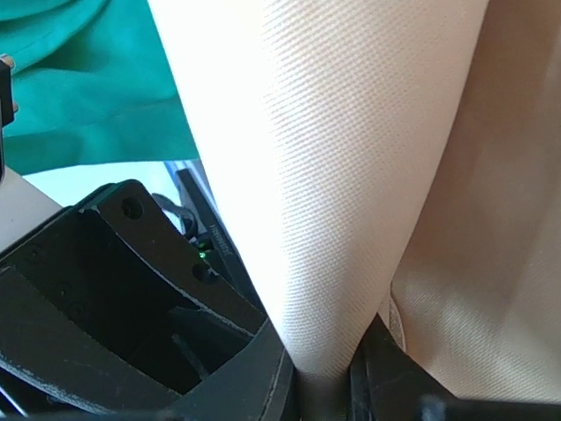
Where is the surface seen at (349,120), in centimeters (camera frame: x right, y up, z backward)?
(1.1, 1.4, -8.8)

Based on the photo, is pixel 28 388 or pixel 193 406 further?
pixel 28 388

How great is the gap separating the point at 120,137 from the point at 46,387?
5.06 inches

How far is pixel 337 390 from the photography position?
0.109 meters

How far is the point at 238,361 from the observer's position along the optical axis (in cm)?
9.9

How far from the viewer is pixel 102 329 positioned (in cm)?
18.6

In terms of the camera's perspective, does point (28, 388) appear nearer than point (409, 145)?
No

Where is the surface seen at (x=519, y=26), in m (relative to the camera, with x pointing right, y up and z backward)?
(0.042, 0.033, -0.100)

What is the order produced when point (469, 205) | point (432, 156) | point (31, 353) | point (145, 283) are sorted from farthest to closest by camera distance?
1. point (145, 283)
2. point (31, 353)
3. point (469, 205)
4. point (432, 156)

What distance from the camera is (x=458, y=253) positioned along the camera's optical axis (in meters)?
0.136

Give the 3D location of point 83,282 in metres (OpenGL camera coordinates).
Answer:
(-0.063, -0.024, -0.188)

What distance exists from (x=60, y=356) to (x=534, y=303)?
0.123 metres

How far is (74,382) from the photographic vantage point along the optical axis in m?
0.155

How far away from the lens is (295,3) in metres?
0.081

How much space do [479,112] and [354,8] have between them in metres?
0.048

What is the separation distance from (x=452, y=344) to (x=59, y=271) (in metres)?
0.123

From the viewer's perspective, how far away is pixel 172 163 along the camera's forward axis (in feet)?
1.533

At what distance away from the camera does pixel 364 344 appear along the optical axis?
4.12 inches

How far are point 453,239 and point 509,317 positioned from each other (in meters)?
0.022

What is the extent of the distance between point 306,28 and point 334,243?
3.5cm

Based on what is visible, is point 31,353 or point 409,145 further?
point 31,353

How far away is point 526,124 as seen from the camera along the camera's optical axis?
0.106m

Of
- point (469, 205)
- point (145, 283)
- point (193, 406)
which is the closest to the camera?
point (193, 406)
